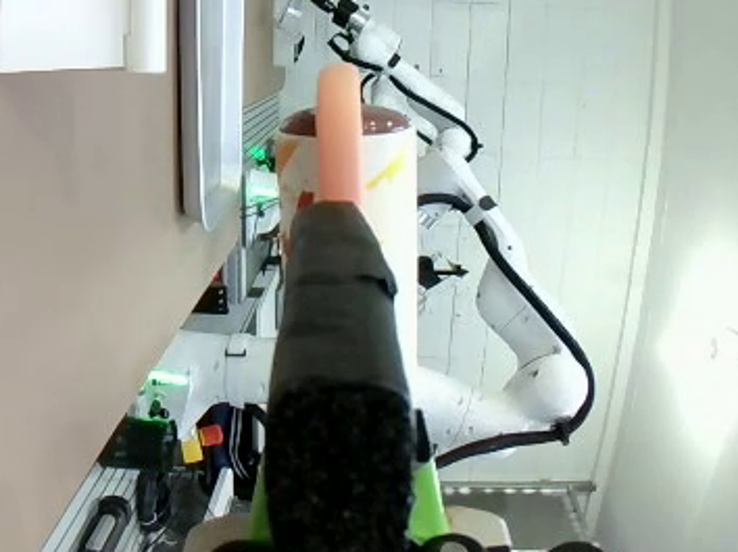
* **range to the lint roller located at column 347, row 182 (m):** 0.17
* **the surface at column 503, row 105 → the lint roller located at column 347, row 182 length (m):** 3.88
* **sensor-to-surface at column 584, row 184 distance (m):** 3.95
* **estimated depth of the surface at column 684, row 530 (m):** 3.13
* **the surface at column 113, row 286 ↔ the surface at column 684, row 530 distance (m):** 3.22
